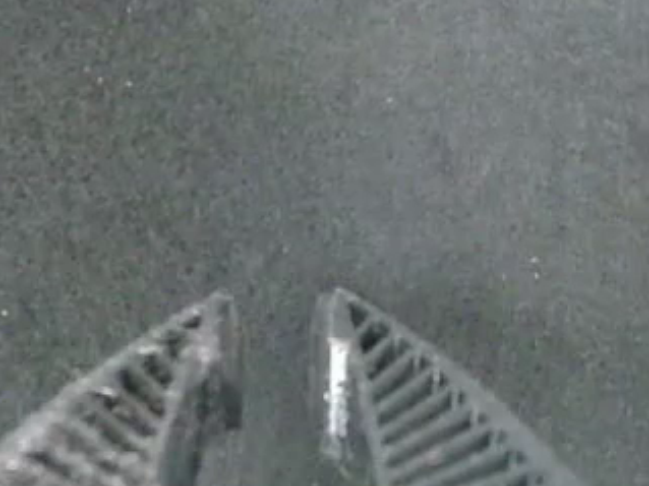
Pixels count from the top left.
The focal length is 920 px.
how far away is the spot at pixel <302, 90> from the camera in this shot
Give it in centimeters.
17.4 cm from the camera.
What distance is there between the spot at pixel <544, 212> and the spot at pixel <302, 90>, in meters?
Best guess: 0.053 m.
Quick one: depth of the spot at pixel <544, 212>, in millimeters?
About 180 mm from the camera.
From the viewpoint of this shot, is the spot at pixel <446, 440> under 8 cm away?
no
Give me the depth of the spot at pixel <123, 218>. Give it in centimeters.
I'd say 16.1 cm.
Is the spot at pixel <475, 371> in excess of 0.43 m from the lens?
no
